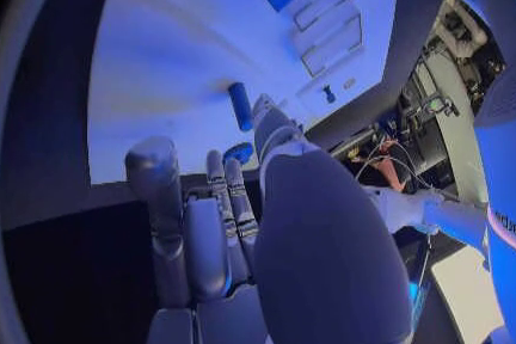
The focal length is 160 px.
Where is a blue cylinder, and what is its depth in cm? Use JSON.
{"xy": [238, 93], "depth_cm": 13.9}
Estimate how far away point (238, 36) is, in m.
0.11
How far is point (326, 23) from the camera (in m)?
0.11
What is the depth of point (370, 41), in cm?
16.3
